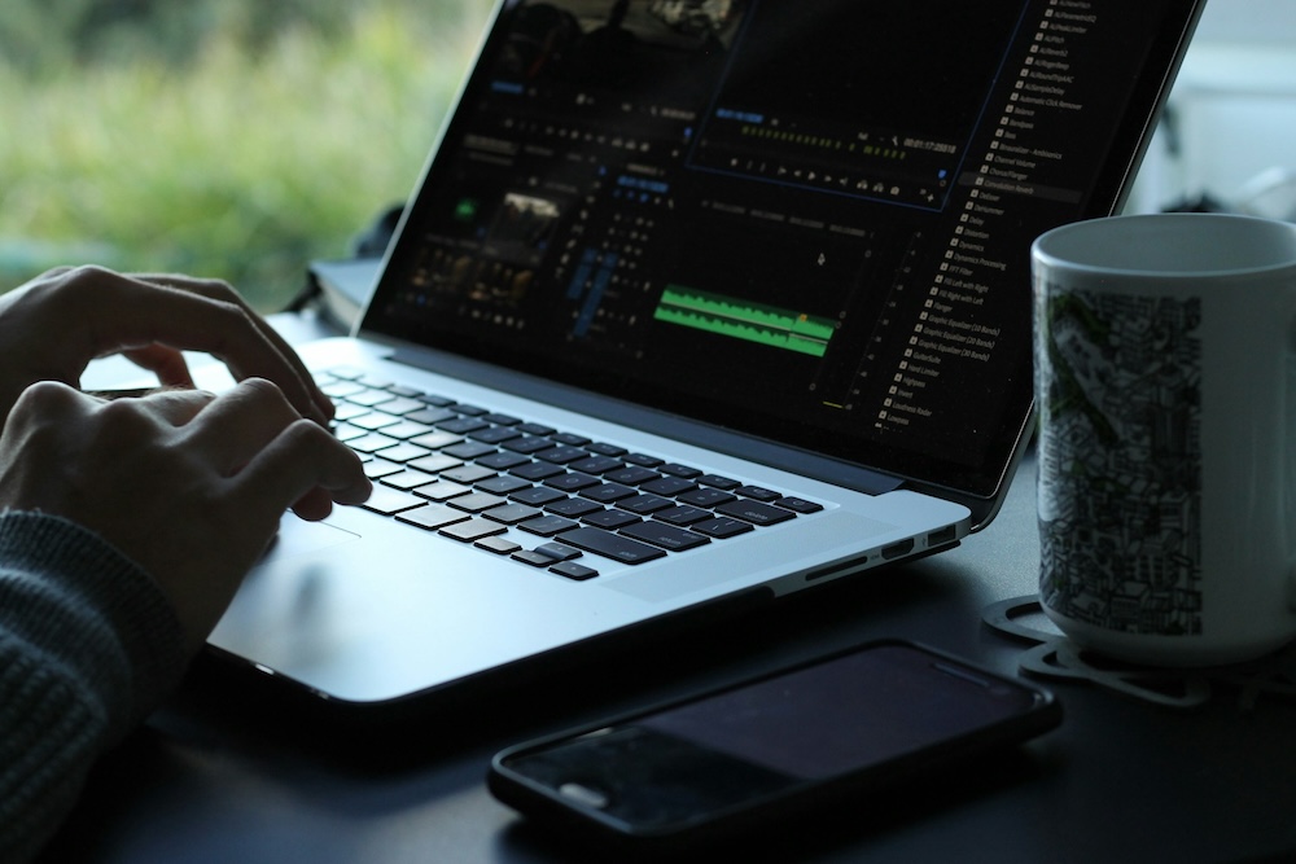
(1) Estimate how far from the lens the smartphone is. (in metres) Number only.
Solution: 0.489
